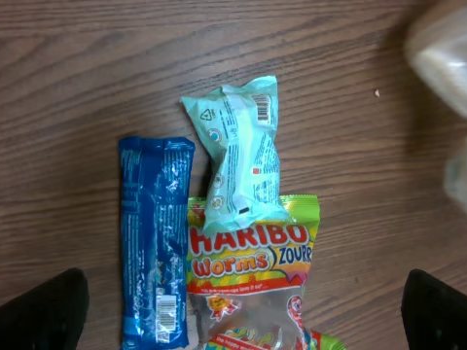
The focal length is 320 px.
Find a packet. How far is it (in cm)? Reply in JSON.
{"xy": [233, 115], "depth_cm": 24.7}
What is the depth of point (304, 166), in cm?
31.0
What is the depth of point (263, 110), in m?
0.26
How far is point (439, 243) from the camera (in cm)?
36.5
